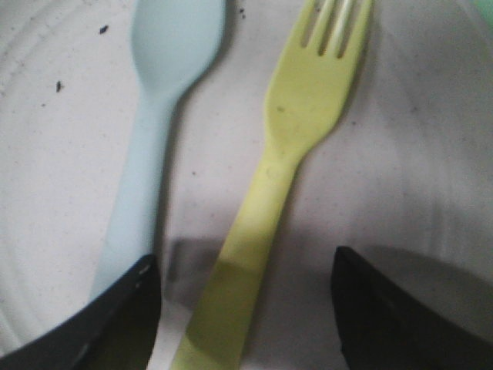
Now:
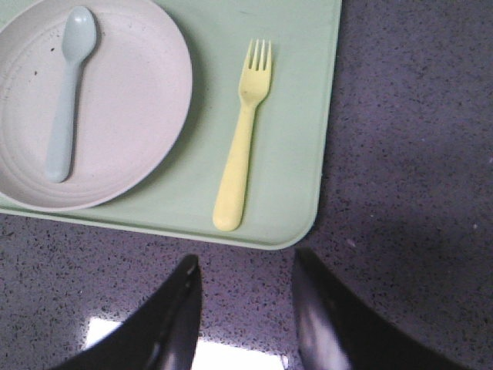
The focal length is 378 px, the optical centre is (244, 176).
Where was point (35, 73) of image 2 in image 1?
[59, 88]
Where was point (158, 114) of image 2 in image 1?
hidden
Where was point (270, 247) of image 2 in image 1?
out of view
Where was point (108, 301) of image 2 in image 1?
out of view
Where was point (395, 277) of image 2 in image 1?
out of view
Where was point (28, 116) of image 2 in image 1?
[41, 202]
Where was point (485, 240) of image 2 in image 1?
out of view
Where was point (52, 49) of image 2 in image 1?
[105, 29]
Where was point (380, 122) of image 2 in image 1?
out of view
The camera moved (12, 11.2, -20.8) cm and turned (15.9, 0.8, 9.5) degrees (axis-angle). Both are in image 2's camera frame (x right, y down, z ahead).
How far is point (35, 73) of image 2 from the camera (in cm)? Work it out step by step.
Same point in image 1: (59, 88)
Lens distortion: small
Corrected for the turn = (59, 88) rotated by (-15.9, -0.8, -9.5) degrees = (52, 226)
Disparity in y = 226 − 73 = 153 px
Pixels from centre = 226 − 176 = 50 px
Depth = (focal length × move down − pixels from centre × move ahead) ÷ disparity = (378 × 11.2 − 50 × (-20.8)) ÷ 153 = (4233.6 − (-1040)) ÷ 153 = 5273.6 ÷ 153 = 34.5 cm
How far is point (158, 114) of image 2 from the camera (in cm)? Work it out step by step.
Same point in image 1: hidden, so can't triangulate
Depth ≈ 31.6 cm
